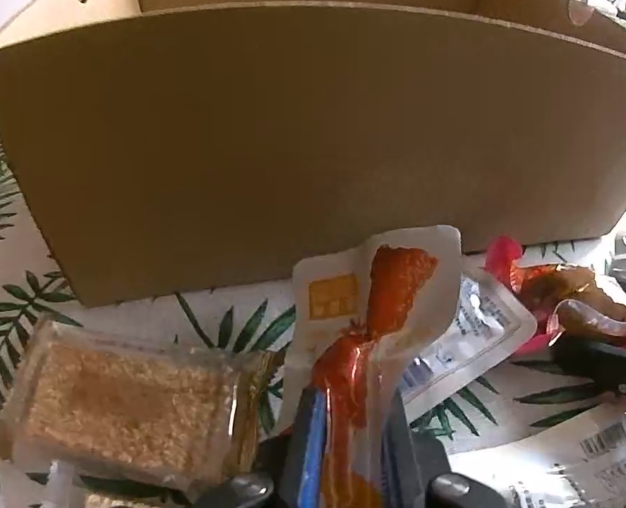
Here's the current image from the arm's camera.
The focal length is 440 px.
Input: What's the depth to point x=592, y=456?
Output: ~0.127 metres
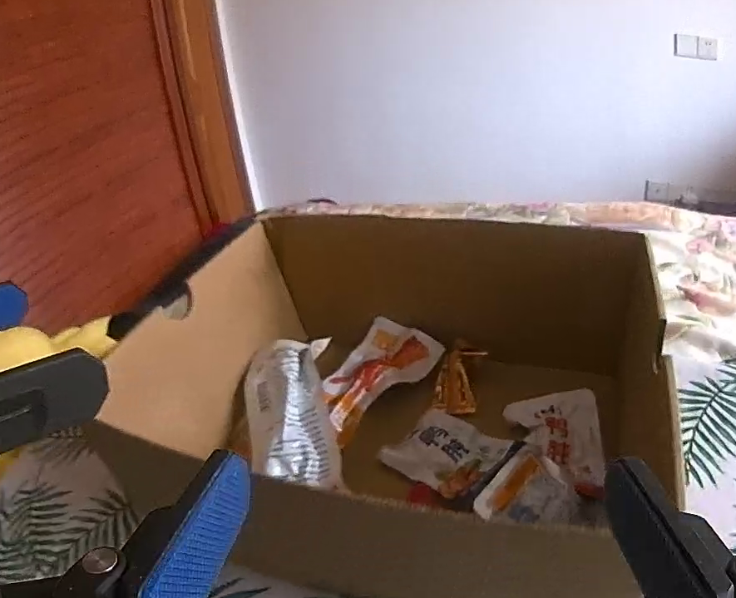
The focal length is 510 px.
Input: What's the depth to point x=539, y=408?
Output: ~0.337 metres
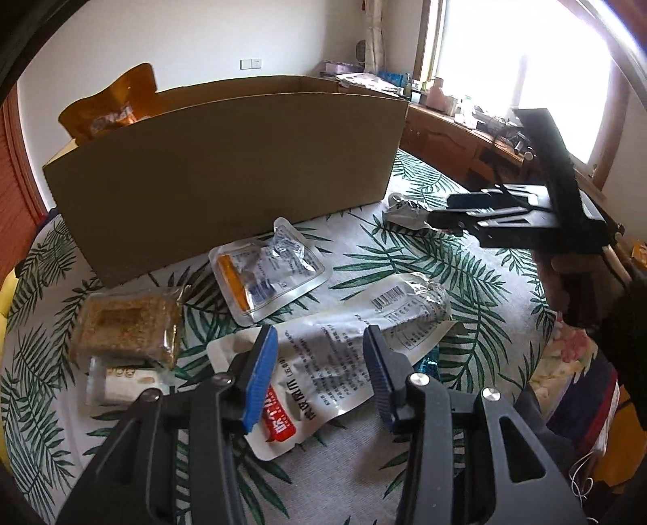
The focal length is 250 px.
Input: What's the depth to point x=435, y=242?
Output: ~0.237 metres
